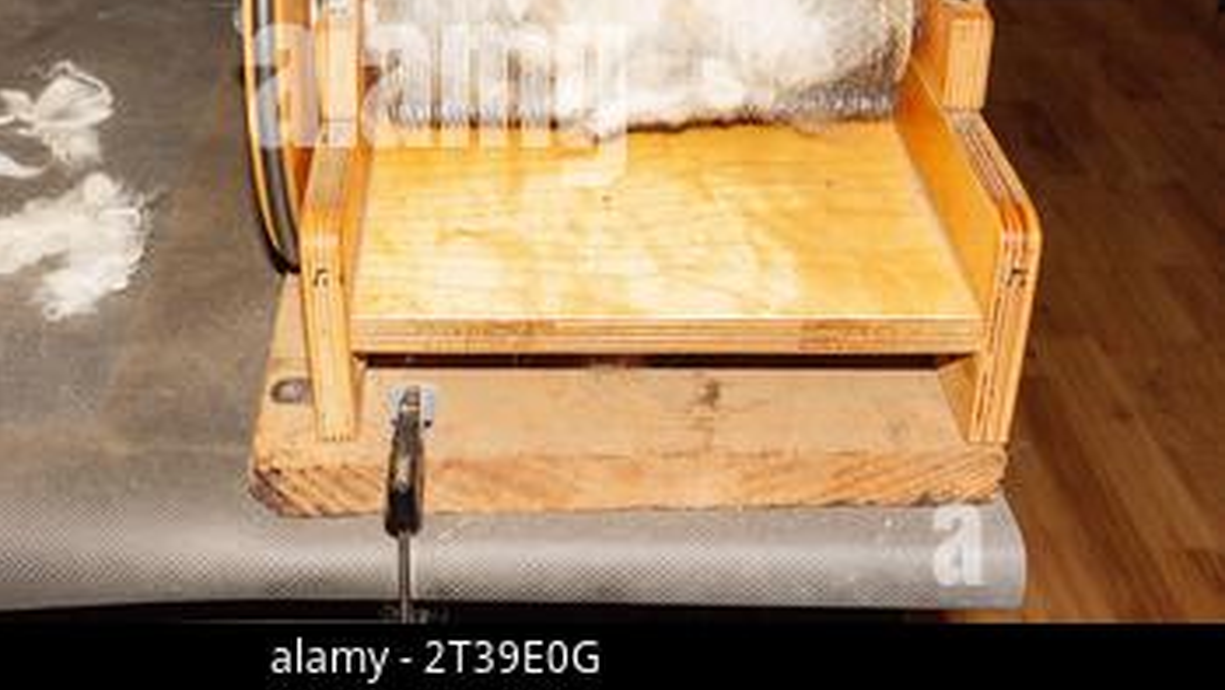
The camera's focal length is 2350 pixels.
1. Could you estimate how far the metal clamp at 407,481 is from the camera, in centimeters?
94.6
